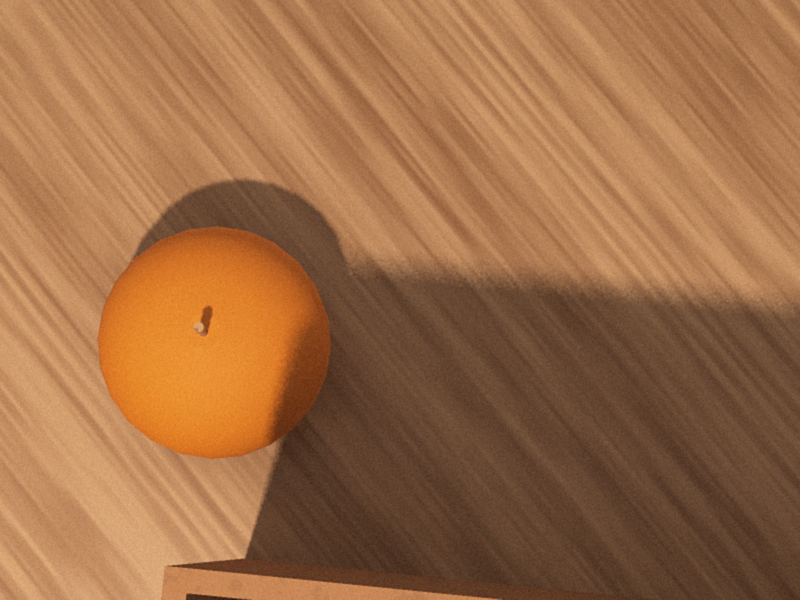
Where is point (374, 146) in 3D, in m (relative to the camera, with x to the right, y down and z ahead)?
(-0.007, -0.043, 0.558)

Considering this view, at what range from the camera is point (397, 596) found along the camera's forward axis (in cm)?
37.5

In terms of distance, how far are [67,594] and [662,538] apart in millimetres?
165

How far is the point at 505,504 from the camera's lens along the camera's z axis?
0.546 meters

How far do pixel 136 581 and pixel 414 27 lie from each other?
0.571ft

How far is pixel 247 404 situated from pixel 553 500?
98mm

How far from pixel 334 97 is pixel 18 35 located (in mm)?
92

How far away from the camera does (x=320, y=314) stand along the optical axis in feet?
1.689

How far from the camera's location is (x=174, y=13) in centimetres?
56.4

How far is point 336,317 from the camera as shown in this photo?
55.3 cm

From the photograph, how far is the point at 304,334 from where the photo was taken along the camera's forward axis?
50.6 cm

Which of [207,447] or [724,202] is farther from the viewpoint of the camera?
[724,202]

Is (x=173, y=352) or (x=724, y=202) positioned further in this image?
(x=724, y=202)

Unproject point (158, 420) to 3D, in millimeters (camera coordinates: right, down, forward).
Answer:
(-62, 31, 504)

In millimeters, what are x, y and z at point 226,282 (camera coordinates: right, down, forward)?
(-44, -4, 499)

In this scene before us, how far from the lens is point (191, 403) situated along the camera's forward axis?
0.498 metres

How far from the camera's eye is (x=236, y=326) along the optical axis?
49.6 cm

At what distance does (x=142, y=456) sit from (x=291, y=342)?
71mm

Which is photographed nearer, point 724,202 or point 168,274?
point 168,274

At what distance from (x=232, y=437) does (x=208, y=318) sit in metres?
0.033

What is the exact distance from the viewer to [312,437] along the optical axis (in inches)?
21.60
